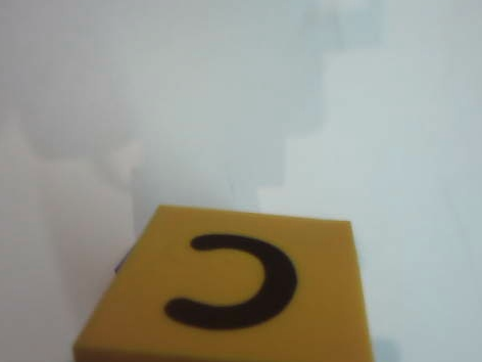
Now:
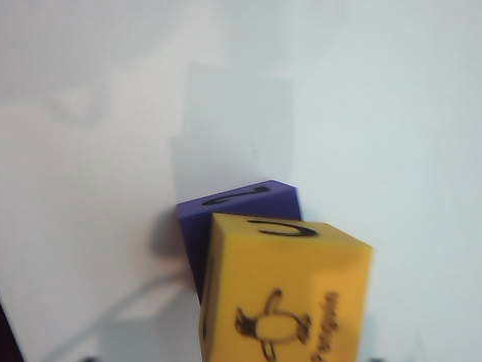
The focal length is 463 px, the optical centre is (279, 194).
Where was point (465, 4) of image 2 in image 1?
out of view
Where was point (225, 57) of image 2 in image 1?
[208, 81]
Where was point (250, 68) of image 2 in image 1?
[236, 94]
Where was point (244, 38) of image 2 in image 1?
[231, 61]
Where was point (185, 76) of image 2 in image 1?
[161, 99]
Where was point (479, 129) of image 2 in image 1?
out of view
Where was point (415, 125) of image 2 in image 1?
[423, 170]
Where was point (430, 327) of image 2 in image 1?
out of view
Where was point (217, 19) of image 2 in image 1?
[201, 39]
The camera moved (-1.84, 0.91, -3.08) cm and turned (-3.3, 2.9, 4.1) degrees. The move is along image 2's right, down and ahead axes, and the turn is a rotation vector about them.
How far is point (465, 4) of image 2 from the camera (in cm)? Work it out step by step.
Match in image 1: out of view, so can't triangulate
Depth ~ 25.1 cm
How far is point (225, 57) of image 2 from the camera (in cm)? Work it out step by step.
Match in image 1: (208, 81)
Lens distortion: small
Without the rotation = (208, 81) rotated by (3.3, -2.9, -4.1) degrees = (173, 57)
Parallax in x = 173 - 225 = -52 px
Pixels from centre = 173 - 279 = -106 px
Depth = (focal length * move right - pixels from centre * move ahead) / parallax = (463 * (-1.84) - (-106) * (-3.08)) / (-52) = (-851.92 - 326.48) / (-52) = -1178.4 / (-52) = 22.7 cm
